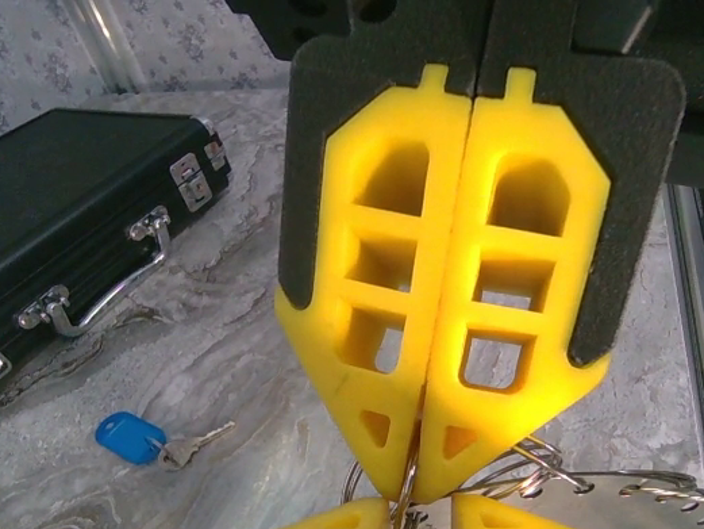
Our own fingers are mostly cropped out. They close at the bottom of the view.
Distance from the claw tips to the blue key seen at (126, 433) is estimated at 25.4cm.
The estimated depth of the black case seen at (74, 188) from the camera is 37.0cm.
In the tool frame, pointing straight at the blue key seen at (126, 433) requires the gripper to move down.
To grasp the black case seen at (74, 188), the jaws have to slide left.
